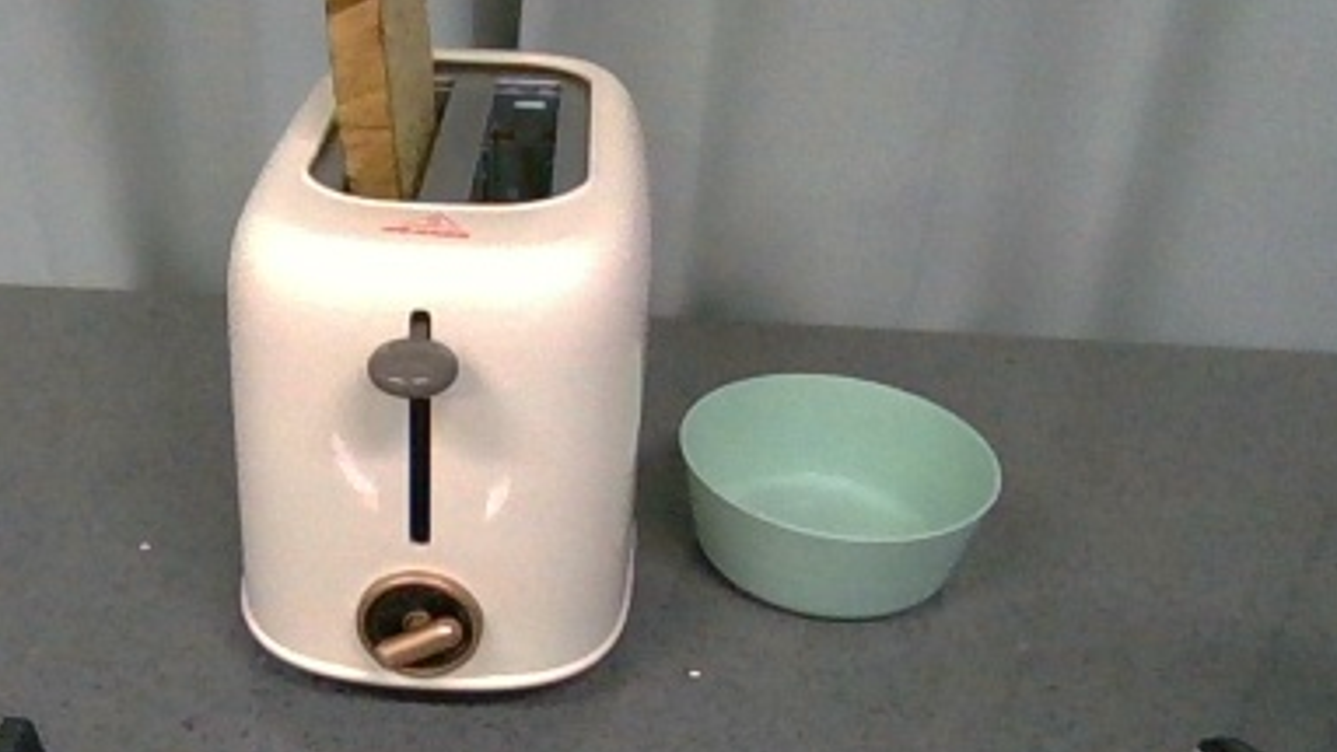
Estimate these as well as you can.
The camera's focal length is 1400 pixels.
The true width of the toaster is 4.8 in.
